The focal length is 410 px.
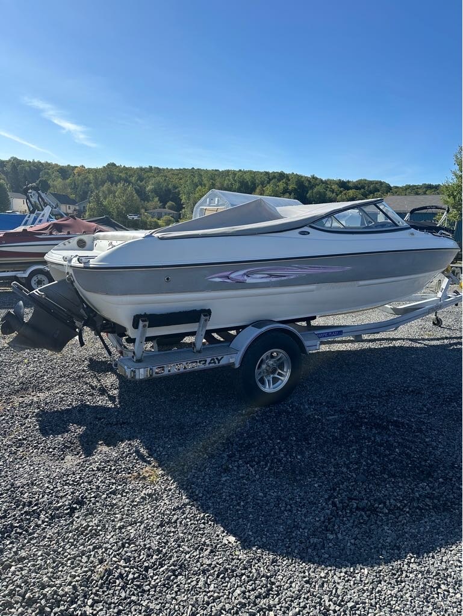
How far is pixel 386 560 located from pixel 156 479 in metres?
1.61

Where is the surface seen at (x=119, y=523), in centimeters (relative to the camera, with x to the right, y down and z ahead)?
(-71, 136, 256)

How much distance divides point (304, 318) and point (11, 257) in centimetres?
846

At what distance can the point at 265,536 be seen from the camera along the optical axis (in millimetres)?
2479

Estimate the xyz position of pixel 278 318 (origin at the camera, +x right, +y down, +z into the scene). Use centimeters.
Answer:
(54, 12, 467)

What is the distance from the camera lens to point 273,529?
254 cm

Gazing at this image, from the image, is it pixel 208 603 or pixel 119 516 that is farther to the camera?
pixel 119 516

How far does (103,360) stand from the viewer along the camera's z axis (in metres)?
5.50

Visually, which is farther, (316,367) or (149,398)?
(316,367)

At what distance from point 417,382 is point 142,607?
12.9ft

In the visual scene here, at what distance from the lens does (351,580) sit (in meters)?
2.18

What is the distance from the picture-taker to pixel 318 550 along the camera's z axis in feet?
7.79

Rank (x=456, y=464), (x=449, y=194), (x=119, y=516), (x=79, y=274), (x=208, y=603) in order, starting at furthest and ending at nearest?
1. (x=449, y=194)
2. (x=79, y=274)
3. (x=456, y=464)
4. (x=119, y=516)
5. (x=208, y=603)

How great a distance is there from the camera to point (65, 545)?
2385mm

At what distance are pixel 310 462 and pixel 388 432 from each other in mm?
911

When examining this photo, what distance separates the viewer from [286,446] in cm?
344

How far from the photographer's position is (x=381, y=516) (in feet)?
8.73

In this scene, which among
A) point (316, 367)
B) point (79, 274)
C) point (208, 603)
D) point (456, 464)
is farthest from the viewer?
point (316, 367)

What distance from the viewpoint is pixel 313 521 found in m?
2.59

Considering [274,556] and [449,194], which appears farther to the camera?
[449,194]

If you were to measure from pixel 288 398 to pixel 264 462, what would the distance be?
122 cm

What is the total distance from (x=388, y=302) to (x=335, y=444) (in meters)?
2.77

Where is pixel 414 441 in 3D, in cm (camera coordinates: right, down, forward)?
(160, 116, 354)
